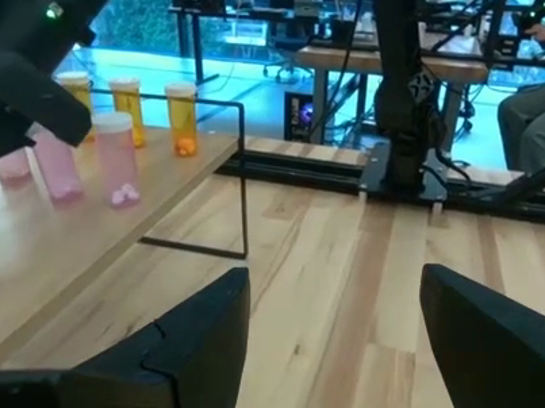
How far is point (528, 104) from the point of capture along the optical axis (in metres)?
1.959

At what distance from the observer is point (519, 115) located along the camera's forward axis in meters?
1.982

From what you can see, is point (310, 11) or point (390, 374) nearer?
point (390, 374)

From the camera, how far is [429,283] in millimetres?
99

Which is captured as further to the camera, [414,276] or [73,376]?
[414,276]

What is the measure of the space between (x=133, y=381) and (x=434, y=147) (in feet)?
2.162

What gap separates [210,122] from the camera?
3.335m

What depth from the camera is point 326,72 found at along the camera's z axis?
1913mm

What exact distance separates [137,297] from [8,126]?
0.247m

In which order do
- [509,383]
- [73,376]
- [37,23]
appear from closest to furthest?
[73,376], [509,383], [37,23]

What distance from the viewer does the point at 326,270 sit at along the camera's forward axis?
1.618 ft

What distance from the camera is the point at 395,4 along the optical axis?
1.637 ft

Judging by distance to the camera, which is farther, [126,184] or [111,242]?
[126,184]

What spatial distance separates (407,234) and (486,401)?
508 mm

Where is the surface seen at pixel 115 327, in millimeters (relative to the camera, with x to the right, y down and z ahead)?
(-145, 115, 413)

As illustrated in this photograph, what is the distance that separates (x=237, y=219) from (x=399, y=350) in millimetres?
285

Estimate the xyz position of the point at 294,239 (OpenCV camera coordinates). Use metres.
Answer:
(0.028, 0.045, 0.549)

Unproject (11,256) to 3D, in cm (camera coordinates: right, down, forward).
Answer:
(-14.9, 3.0, 25.7)

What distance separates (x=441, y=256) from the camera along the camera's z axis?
51.8cm

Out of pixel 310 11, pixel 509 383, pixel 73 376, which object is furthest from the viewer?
pixel 310 11

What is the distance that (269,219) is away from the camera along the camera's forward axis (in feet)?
1.949

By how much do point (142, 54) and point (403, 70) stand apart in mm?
4427

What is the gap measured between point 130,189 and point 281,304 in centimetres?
20.2
